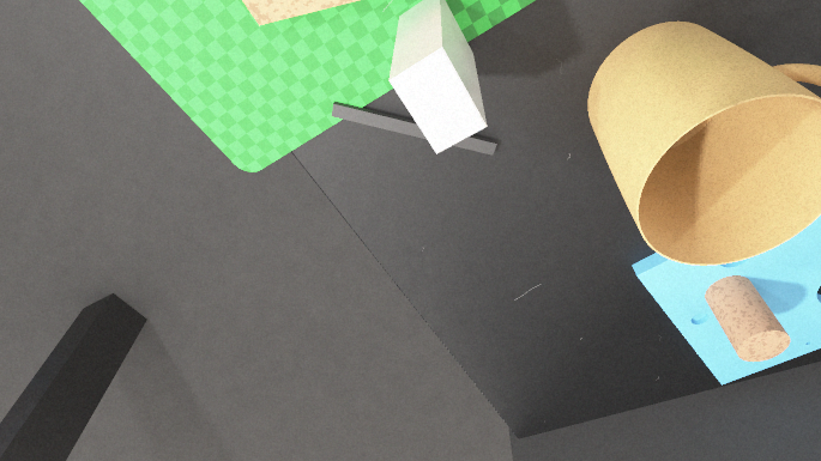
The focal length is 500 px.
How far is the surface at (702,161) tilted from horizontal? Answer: 87 degrees
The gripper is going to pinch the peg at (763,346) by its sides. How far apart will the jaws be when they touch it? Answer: 1.5 inches
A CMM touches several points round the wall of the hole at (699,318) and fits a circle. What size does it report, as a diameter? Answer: 0.6 inches
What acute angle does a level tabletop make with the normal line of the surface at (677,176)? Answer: 3 degrees
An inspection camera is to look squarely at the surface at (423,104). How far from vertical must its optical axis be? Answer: 0 degrees
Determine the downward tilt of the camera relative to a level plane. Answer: 53 degrees
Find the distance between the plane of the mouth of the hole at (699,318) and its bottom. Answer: 0.2 inches
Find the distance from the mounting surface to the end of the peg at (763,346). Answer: 2.5 inches
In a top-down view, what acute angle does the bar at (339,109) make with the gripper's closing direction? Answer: 13 degrees
